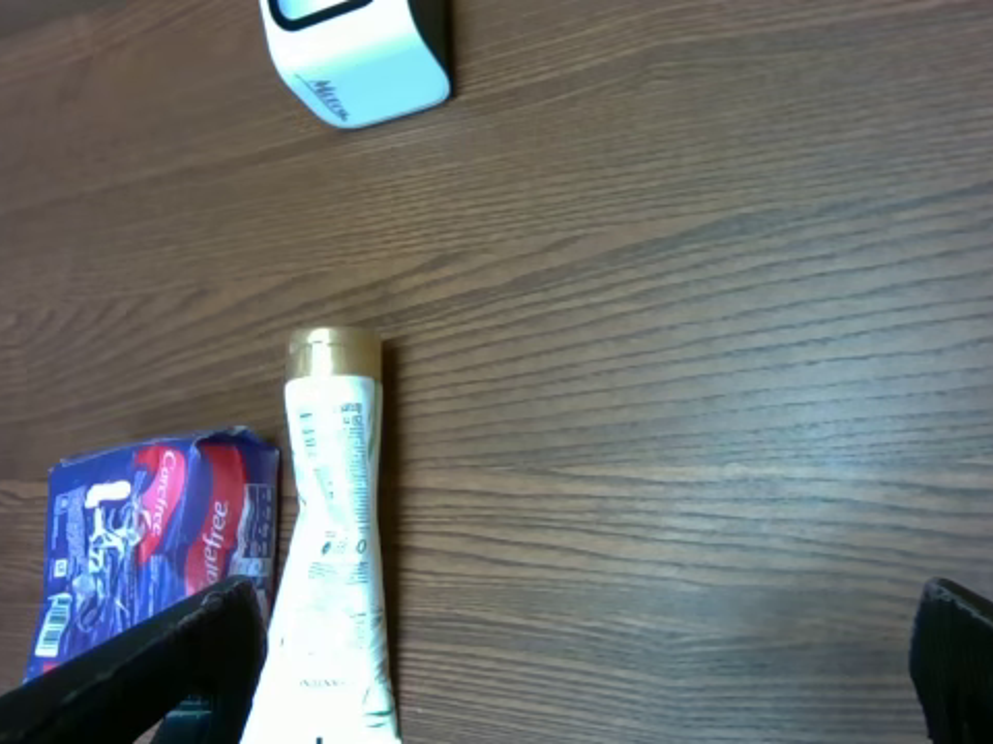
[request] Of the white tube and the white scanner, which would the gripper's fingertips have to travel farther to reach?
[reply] the white scanner
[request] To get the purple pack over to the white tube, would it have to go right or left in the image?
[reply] right
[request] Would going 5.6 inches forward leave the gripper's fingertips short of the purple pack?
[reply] yes
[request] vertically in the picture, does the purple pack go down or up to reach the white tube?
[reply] down
